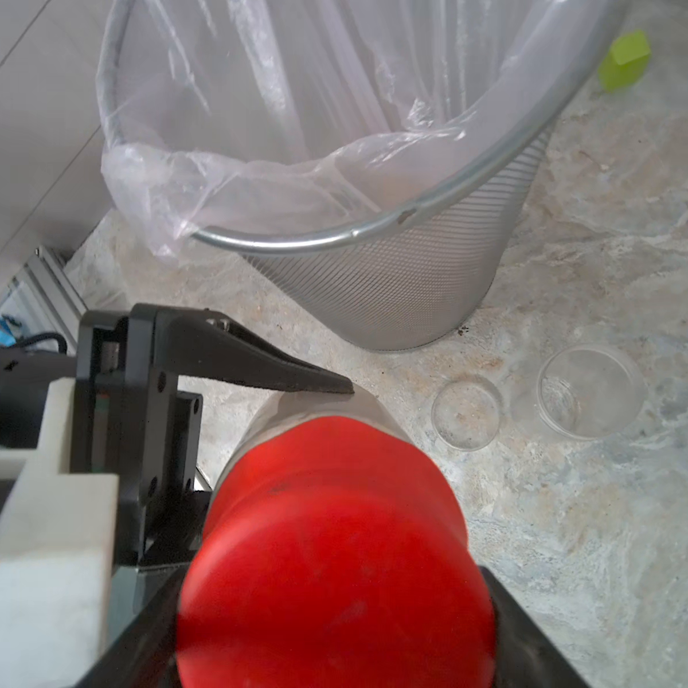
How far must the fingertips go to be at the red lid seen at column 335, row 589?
2.6 cm

